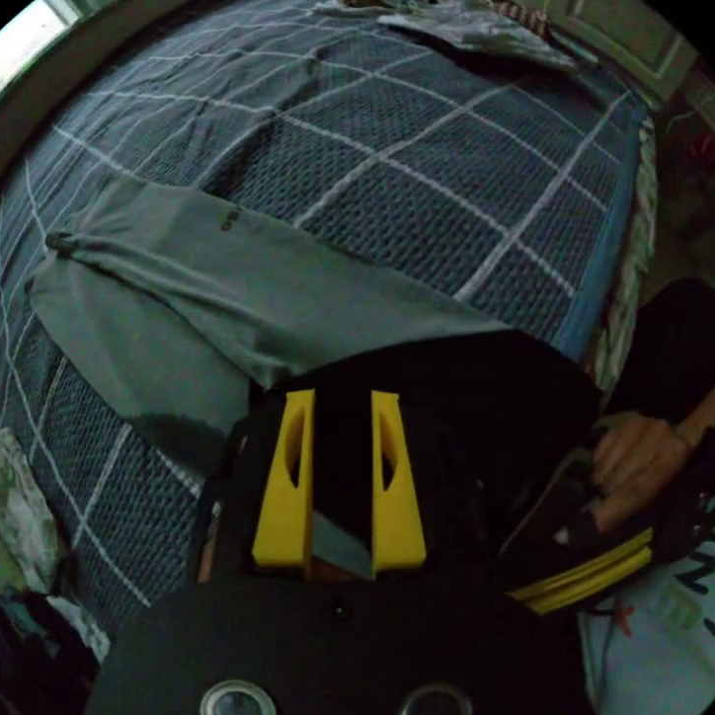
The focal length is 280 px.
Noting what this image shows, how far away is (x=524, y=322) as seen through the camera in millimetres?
255

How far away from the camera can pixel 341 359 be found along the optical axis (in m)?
0.243

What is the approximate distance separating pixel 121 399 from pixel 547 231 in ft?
1.756

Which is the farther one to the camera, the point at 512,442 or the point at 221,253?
the point at 221,253

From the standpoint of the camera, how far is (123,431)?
9.39 inches

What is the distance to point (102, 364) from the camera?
24.5cm

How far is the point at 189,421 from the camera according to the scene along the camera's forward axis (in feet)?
0.766

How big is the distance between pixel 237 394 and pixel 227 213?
0.694ft

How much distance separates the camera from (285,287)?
26.4 cm

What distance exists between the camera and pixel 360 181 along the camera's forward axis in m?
0.297

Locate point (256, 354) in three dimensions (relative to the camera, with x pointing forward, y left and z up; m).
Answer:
(0.242, 0.092, 0.005)

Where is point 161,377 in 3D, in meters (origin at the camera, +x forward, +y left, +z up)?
(0.242, 0.202, -0.015)

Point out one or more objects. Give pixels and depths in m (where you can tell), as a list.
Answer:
- checked bed cover (418, 180): 0.297 m
- pale cloth (13, 516)
- gray short sleeve shirt (191, 278): 0.264 m

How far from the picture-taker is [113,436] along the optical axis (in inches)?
9.39

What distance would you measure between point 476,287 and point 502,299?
2.9 cm

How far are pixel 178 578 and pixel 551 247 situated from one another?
1.910 feet

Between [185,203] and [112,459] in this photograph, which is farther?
[185,203]
